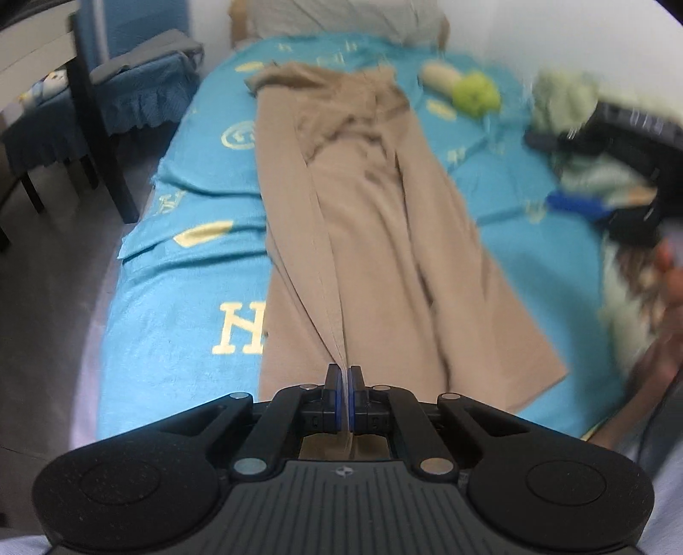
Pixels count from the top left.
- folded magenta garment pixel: no folded magenta garment in view
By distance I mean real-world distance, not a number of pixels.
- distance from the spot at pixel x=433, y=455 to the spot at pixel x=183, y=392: 198 millimetres
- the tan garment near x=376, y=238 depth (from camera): 275 millimetres
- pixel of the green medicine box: not in frame
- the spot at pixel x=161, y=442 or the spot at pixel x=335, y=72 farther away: the spot at pixel x=335, y=72
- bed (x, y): x=179, y=294
